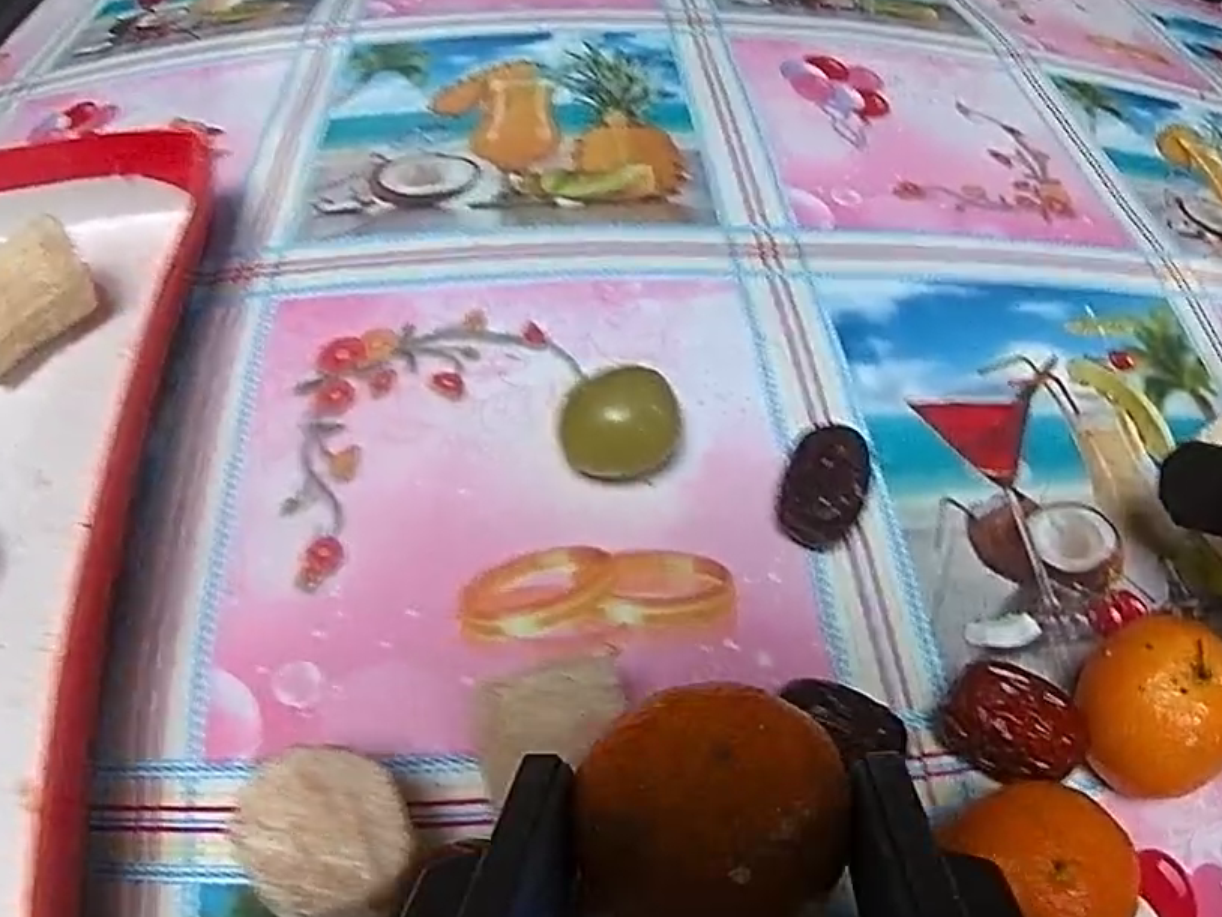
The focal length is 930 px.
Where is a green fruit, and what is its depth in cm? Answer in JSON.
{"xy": [619, 420], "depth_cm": 18.8}
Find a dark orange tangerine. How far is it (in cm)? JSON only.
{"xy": [713, 818], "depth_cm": 10.5}
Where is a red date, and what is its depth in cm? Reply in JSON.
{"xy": [1009, 721], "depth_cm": 16.0}
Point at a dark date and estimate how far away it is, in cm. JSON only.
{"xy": [823, 488], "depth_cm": 18.7}
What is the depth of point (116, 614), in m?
0.164
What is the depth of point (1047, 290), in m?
0.262
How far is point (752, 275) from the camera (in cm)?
24.6
